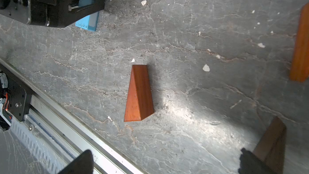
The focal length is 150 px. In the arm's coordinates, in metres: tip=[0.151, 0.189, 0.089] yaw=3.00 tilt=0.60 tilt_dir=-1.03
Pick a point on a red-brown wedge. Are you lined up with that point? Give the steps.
Red-brown wedge: at (139, 95)
Spot straight below the gripper: (198, 119)
Gap right in the image ≈ -0.062 m
Gap up in the image ≈ 0.025 m
Image right, in the arm's axes = (cos(yaw), sin(yaw)) = (cos(3.00), sin(3.00)) = (-0.990, 0.141)
Image up, in the arm's axes = (-sin(yaw), cos(yaw)) = (-0.141, -0.990)
Move = gap right × image right + gap up × image up = -0.062 × (-0.990, 0.141) + 0.025 × (-0.141, -0.990) = (0.058, -0.033) m
Goal = tip + move = (0.151, 0.189) + (0.058, -0.033) = (0.209, 0.156) m
Distance to move = √(0.058² + (-0.033)²) = 0.067 m
Lined up (within 0.02 m)? 0.067 ≥ 0.02, so no
